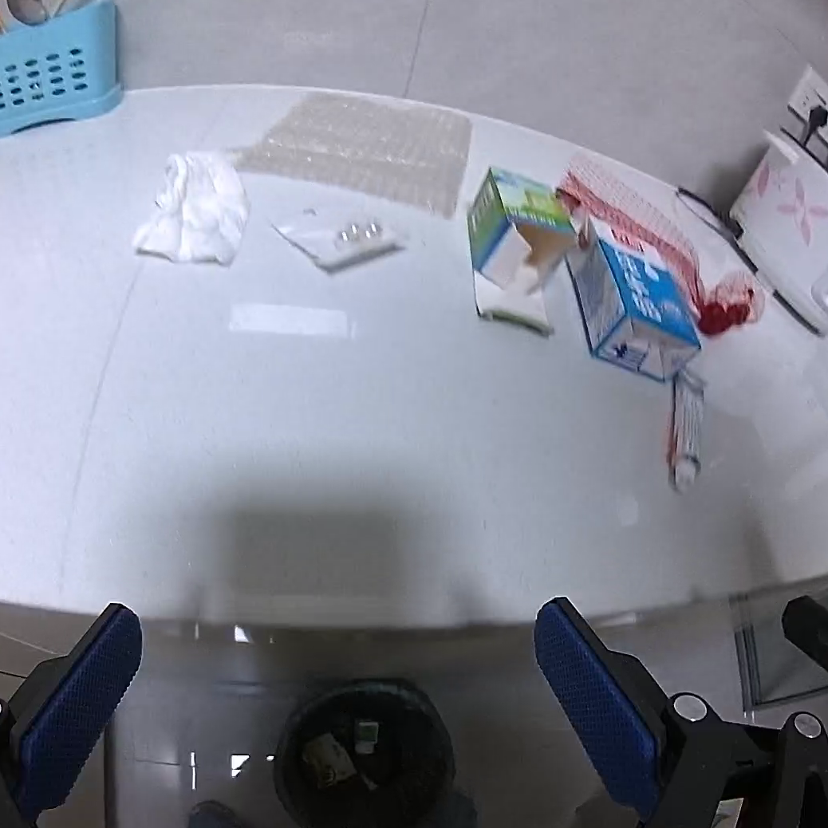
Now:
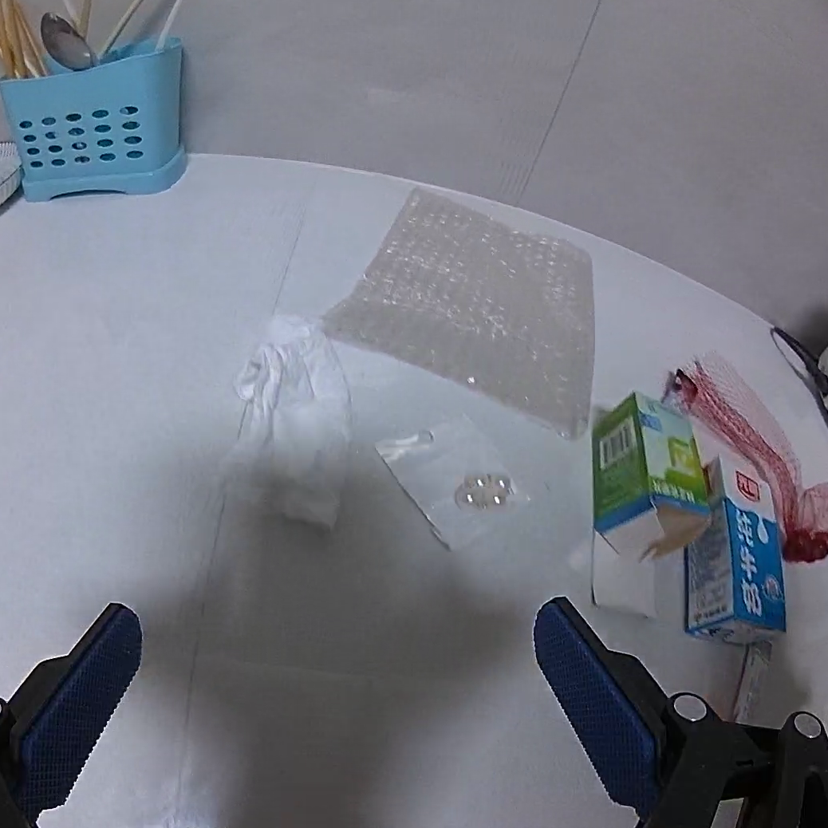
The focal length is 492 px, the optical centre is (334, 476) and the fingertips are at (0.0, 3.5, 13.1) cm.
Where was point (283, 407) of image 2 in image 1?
[190, 198]
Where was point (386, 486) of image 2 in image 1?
[276, 241]
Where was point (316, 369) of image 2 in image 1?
[218, 175]
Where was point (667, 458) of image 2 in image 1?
[523, 199]
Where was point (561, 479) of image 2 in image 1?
[439, 240]
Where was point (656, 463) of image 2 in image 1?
[511, 200]
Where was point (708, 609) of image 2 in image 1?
[605, 323]
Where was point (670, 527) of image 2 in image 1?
[536, 242]
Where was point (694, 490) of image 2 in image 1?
[555, 219]
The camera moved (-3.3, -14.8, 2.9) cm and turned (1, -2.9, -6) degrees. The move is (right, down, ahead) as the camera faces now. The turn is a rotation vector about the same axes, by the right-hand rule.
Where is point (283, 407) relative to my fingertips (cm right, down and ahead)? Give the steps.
In image 1: (190, 198)
Lens distortion: too large to triangulate
Depth: about 26.4 cm
Right of the camera = (x - centre x) * depth / focal length = (283 - 334) * 26.4 / 492 = -2.7 cm
Down from the camera = (y - centre y) * depth / focal length = (407 - 476) * 26.4 / 492 = -3.7 cm
Offset = (right, down, depth) - fingertips = (-2.7, -3.7, 26.4) - (0.0, 3.5, 13.1) = (-2.7, -7.2, 13.3) cm
Between the fingers? no
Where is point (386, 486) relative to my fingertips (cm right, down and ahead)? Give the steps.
In image 1: (276, 241)
Lens distortion: too large to triangulate
Depth: about 25.0 cm
Right of the camera = (x - centre x) * depth / focal length = (386 - 334) * 25.0 / 492 = 2.6 cm
Down from the camera = (y - centre y) * depth / focal length = (486 - 476) * 25.0 / 492 = 0.5 cm
Offset = (right, down, depth) - fingertips = (2.6, 0.5, 25.0) - (0.0, 3.5, 13.1) = (2.6, -3.0, 11.9) cm
Between the fingers? no
